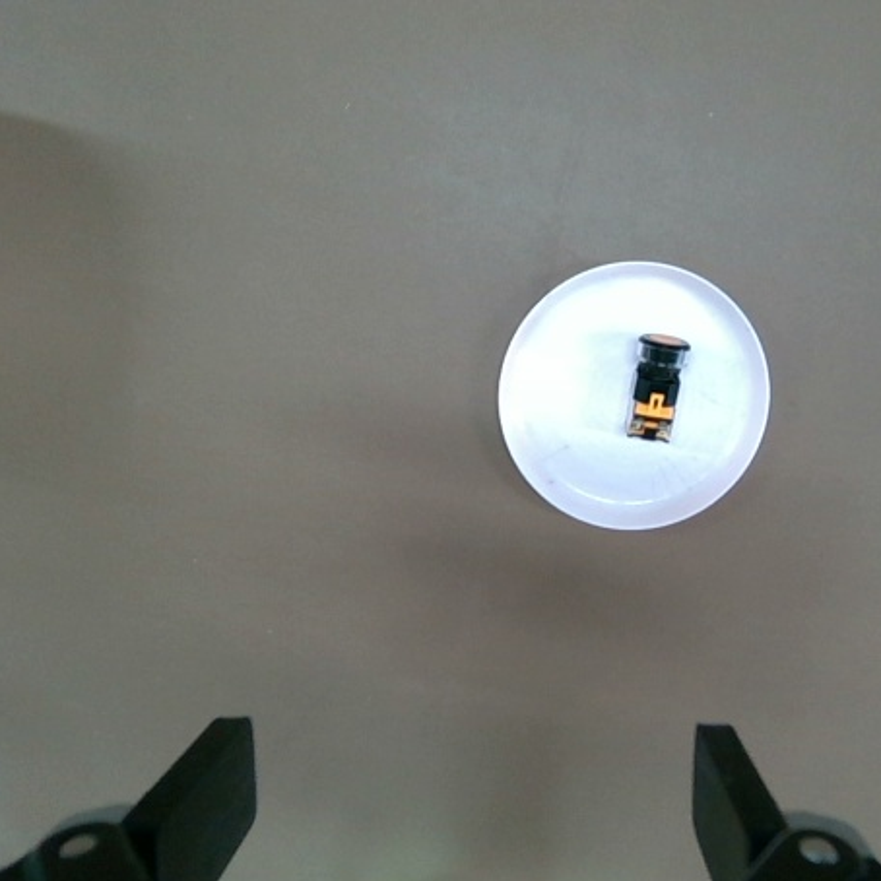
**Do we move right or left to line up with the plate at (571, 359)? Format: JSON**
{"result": "right"}

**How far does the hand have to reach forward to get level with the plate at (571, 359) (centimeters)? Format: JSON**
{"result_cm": 37.4}

